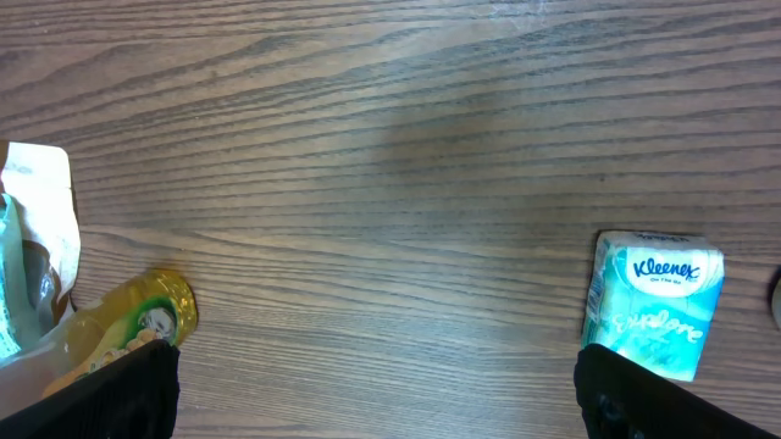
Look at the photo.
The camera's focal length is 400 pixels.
- After a horizontal flip of this photo, the Kleenex pack at pixel 657,279 would be on which side of the gripper: right or left?
A) right
B) left
- B
- If this photo were mirrored left to right, would the Kleenex pack at pixel 657,279 end up on the right half?
A) yes
B) no
- B
